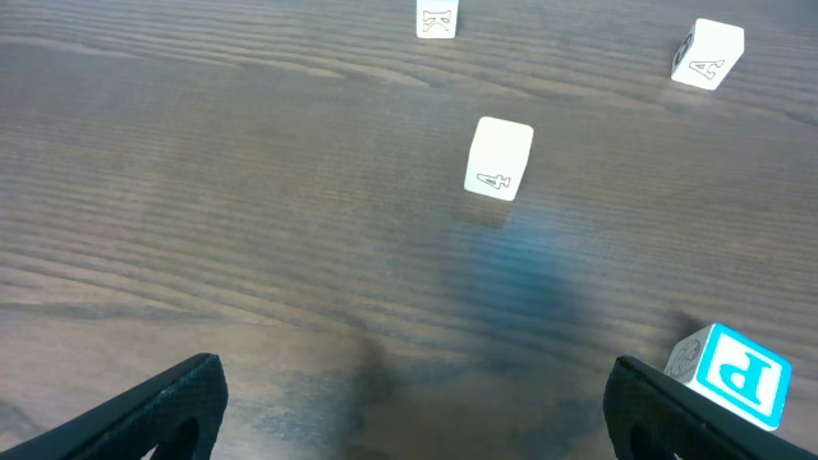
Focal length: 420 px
From the fingertips, how far forward (along the gripper axis) is the block @ [720, 363]? Tell me briefly.

Around 4.9 cm to go.

What lateral correction lines the TCP up with the block @ [720, 363]? Tell me briefly.

Something like 11.9 cm right.

